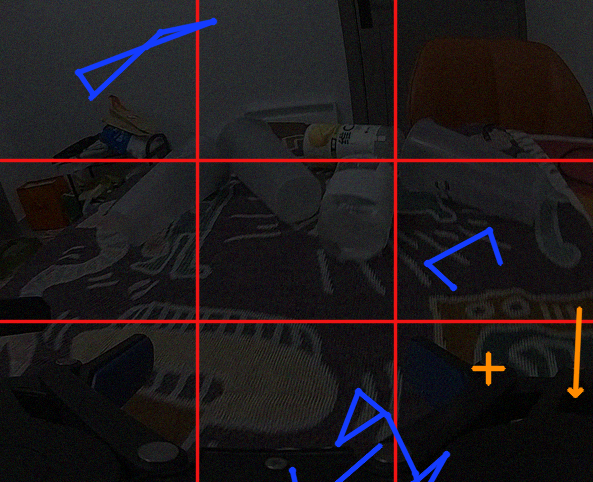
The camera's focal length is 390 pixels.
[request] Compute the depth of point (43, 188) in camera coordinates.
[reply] 211.8 cm.
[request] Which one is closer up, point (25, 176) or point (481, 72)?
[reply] Point (481, 72).
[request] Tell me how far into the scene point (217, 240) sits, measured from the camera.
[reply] 40.0 cm.
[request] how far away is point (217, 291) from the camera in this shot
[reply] 32.5 cm.
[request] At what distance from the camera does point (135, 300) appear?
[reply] 32.9 cm.
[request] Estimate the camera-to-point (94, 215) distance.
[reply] 51.1 cm.
